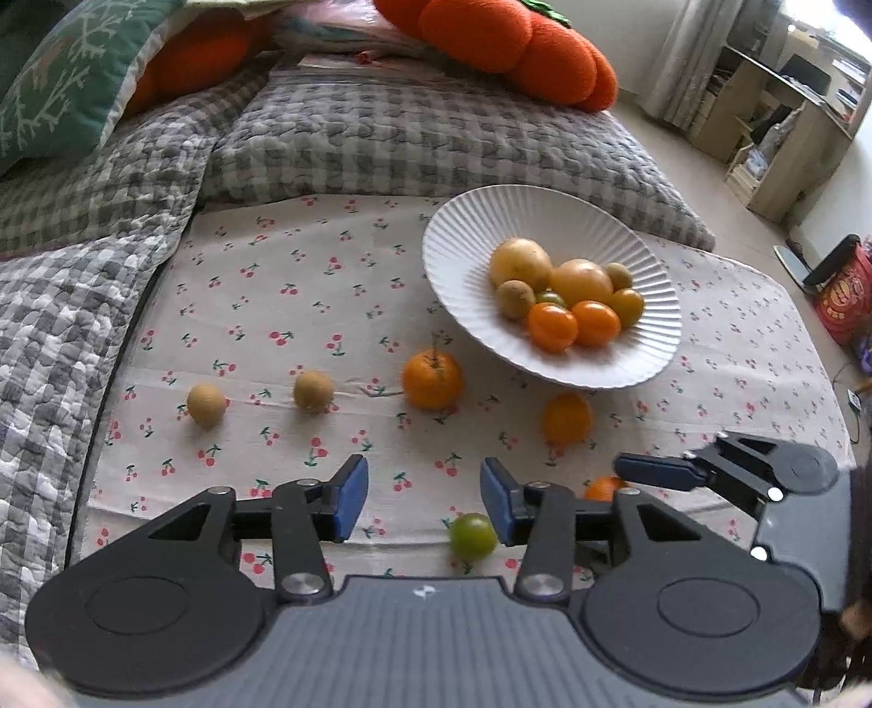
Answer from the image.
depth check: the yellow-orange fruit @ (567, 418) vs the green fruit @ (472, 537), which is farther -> The yellow-orange fruit, I'd say.
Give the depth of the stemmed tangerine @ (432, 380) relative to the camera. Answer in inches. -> Close to 9.7 inches.
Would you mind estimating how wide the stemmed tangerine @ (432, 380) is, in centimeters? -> Something like 3.8 centimeters.
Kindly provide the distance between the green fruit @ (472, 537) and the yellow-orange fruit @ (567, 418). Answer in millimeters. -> Approximately 99 millimeters.
